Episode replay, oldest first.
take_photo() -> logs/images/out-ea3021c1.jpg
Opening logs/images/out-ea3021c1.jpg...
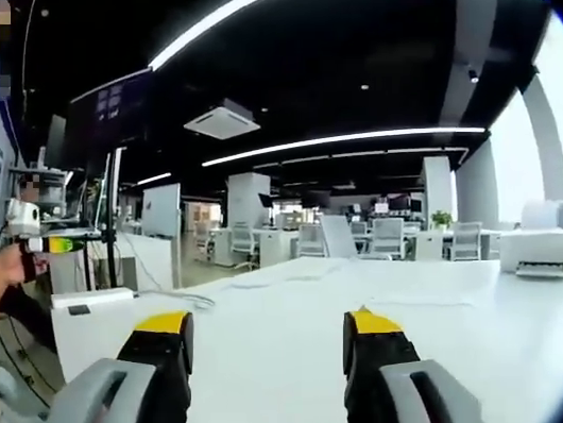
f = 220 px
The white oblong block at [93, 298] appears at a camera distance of 1.2 ft.
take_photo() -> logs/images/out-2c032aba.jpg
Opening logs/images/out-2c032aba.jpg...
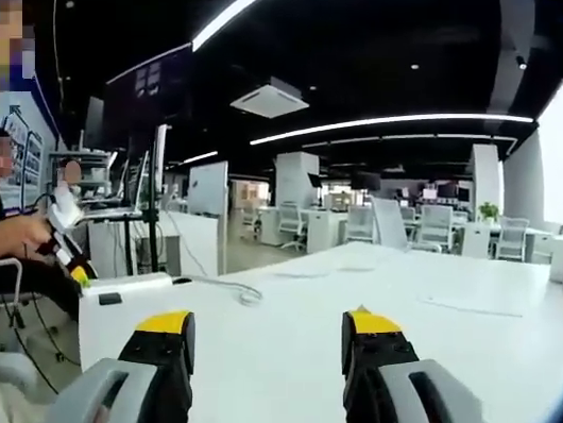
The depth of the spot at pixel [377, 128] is 13.8 ft.
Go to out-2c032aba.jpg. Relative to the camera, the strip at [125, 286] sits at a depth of 1.3 ft.
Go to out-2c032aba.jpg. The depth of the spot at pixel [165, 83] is 2.4 ft.
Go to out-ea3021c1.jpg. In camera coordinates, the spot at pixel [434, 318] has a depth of 1.1 ft.
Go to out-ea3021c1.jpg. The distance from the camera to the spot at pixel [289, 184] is 16.5 ft.
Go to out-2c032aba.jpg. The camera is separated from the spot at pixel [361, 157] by 15.5 ft.
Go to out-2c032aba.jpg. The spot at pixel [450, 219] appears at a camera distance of 7.5 ft.
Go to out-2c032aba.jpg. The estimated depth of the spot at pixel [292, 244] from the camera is 13.9 ft.
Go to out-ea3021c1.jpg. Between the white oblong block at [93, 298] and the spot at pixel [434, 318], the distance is 2.5 ft.
